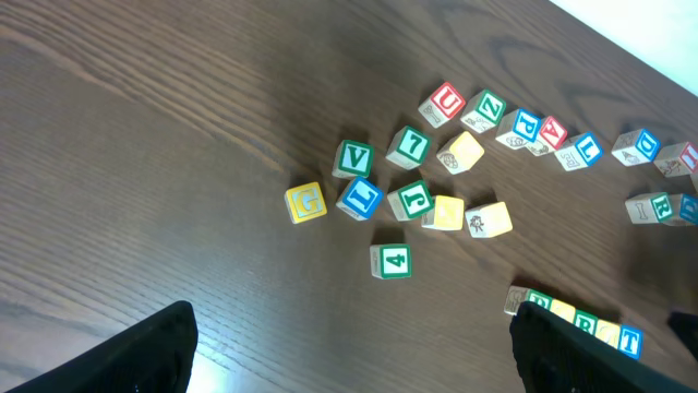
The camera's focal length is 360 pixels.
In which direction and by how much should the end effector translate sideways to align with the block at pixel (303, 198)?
left by 42 mm
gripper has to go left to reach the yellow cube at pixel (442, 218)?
no
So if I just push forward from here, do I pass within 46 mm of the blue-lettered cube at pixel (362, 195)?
no
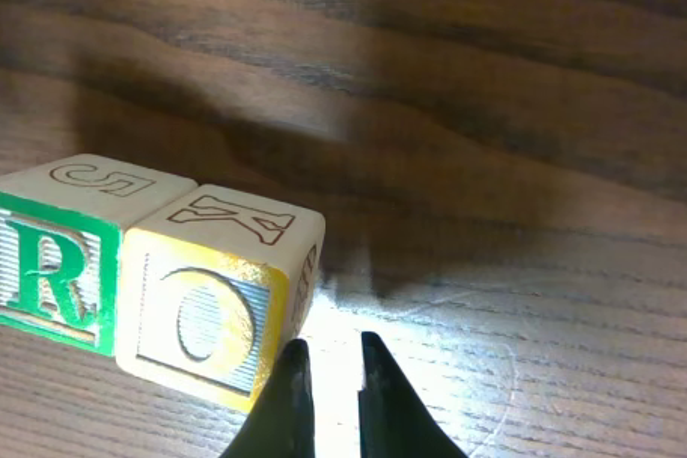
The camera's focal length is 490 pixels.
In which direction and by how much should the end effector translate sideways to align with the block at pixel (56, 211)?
left by 46 mm
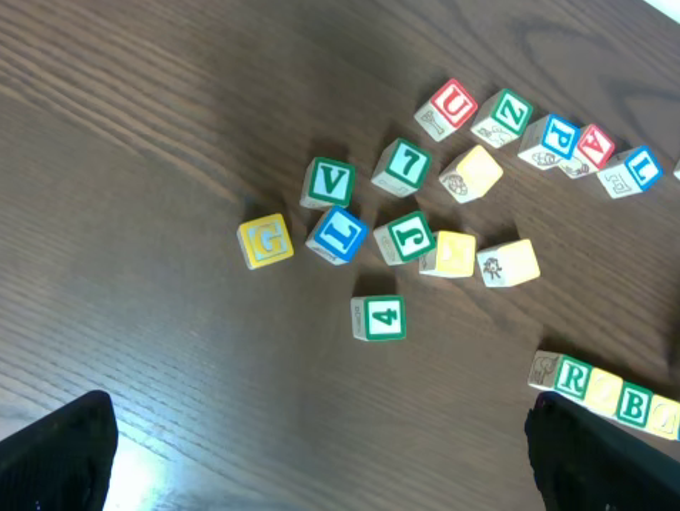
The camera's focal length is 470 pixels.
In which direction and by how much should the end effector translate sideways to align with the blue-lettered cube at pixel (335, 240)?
right by 12 mm
